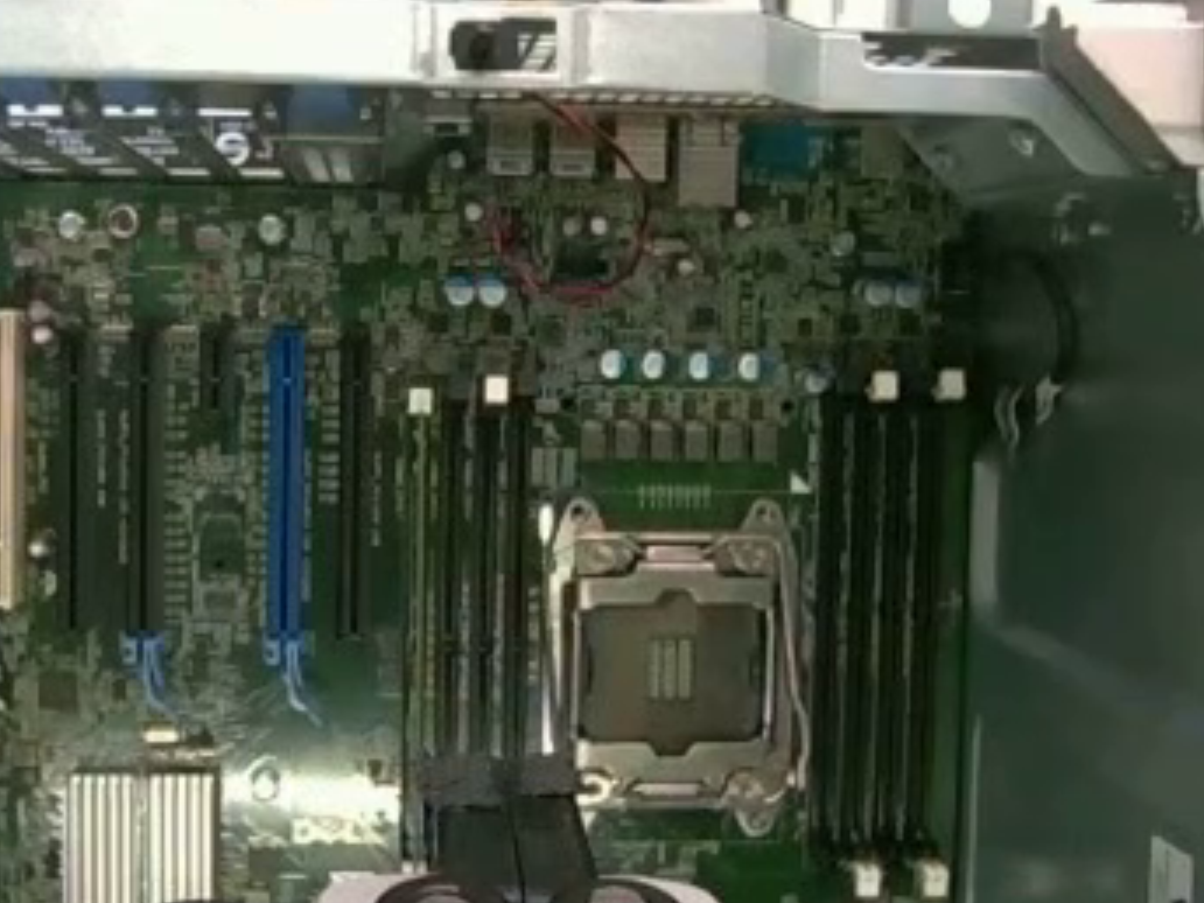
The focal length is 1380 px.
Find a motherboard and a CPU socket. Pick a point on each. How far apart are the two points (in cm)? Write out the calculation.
Motherboard: pixel (551, 435), depth: about 41.7 cm
CPU socket: pixel (673, 628), depth: about 41.8 cm
Offset across the image: about 6.9 cm
Depth offset = 41.8 - 41.7 = 0.1 cm
Total distance = sqrt(offset across the image^2 + depth offset^2) = sqrt(6.9^2 + 0.1^2) = 6.9 cm
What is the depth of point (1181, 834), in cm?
30.8
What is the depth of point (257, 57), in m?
0.260
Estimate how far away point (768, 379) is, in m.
0.419
